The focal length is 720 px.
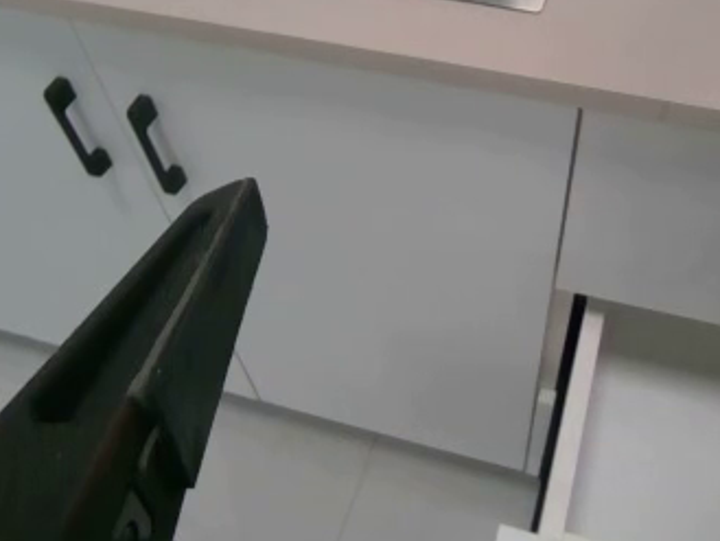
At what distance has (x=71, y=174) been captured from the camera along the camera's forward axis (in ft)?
2.174

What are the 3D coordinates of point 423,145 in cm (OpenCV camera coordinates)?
(4.2, -8.4, 47.3)

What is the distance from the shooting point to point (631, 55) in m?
0.386

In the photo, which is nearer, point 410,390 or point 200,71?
point 200,71

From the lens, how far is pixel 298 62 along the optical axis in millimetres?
453

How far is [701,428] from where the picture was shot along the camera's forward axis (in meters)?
0.676

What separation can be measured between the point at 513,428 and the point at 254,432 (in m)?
0.453

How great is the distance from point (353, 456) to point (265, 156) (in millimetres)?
622

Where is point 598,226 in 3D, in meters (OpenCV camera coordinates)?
(0.167, -0.031, 0.479)

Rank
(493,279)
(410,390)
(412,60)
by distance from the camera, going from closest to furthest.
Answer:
(412,60), (493,279), (410,390)

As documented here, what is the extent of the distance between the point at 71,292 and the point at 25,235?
0.325ft

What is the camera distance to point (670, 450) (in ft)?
2.195

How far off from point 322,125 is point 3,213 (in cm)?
43.6

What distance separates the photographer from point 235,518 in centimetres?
103.0

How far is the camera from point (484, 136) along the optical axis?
446 mm

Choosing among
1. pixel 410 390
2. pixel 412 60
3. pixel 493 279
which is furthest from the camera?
pixel 410 390

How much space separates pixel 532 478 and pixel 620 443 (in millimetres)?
337

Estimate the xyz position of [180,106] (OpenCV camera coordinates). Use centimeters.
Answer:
(-12.9, -12.0, 53.3)

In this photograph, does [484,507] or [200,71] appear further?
[484,507]

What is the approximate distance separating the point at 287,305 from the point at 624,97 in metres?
0.431

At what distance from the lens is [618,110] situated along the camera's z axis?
0.379m

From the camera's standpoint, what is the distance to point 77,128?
60.1 cm
